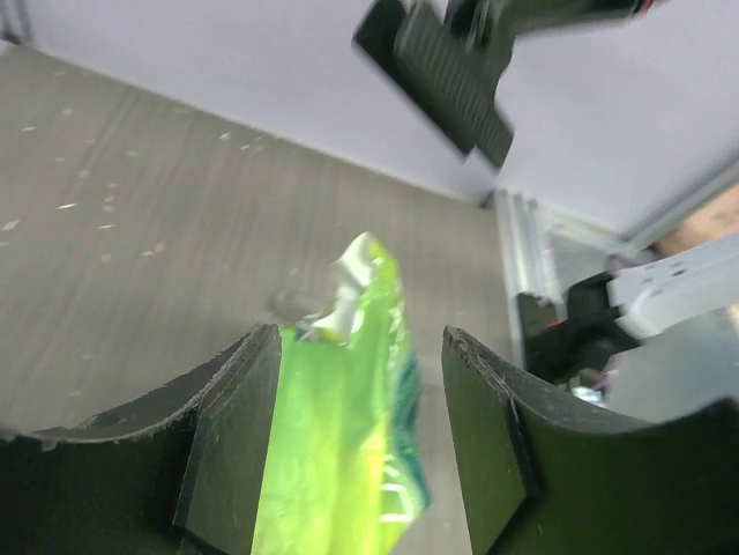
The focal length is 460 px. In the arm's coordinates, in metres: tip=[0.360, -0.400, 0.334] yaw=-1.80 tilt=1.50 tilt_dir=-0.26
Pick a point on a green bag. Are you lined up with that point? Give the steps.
Green bag: pixel (344, 490)
Going straight down, the gripper lands at: (287, 444)
Error right in the picture ≈ 0.031 m
Error up in the picture ≈ -0.024 m
Picture right, in the arm's axes = (cos(yaw), sin(yaw)) = (cos(-1.80), sin(-1.80)) = (-0.227, -0.974)
Picture up, in the arm's axes = (-sin(yaw), cos(yaw)) = (0.974, -0.227)
Move = error right × picture right + error up × picture up = 0.031 × (-0.227, -0.974) + (-0.024) × (0.974, -0.227) = (-0.030, -0.025) m
Goal = tip + move = (0.360, -0.400) + (-0.030, -0.025) = (0.330, -0.425) m
Distance to move = √((-0.030)² + (-0.025)²) = 0.039 m
Lined up (within 0.02 m)? 0.039 ≥ 0.02, so no
